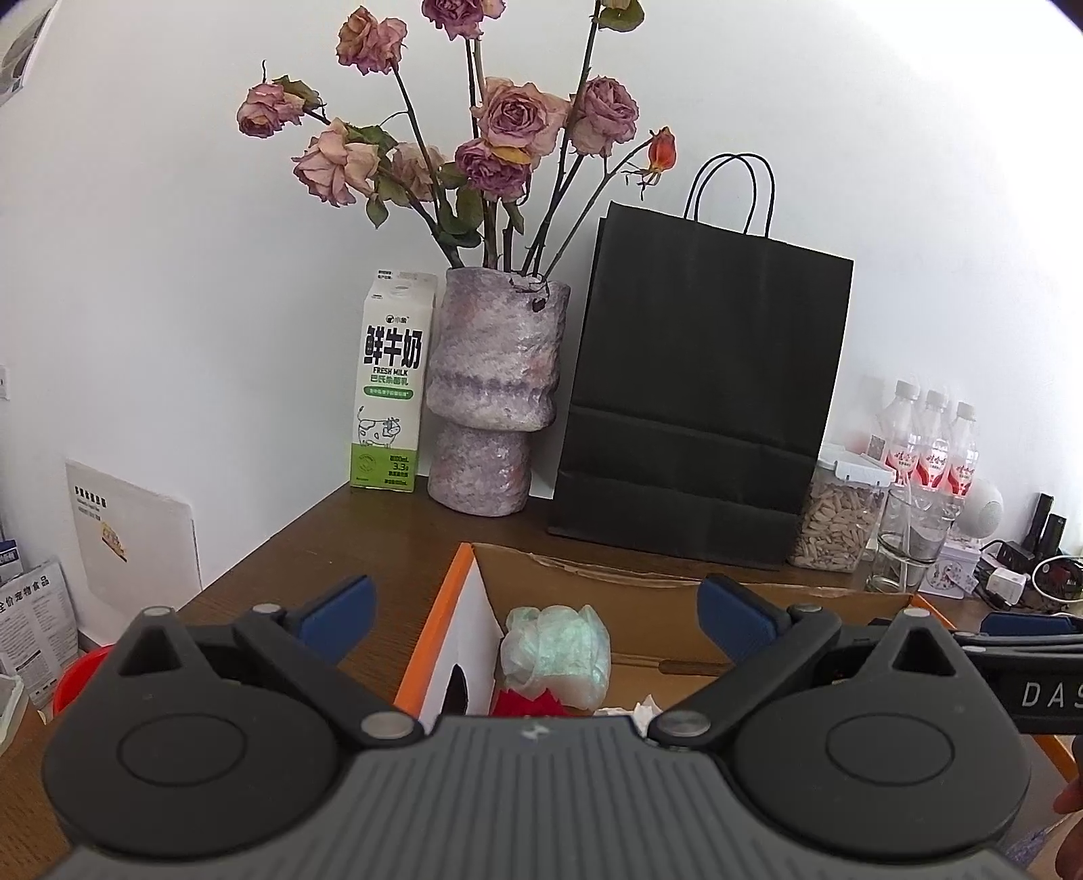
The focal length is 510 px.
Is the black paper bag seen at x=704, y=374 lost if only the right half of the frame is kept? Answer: no
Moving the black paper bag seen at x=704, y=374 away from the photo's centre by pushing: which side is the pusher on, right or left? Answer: left
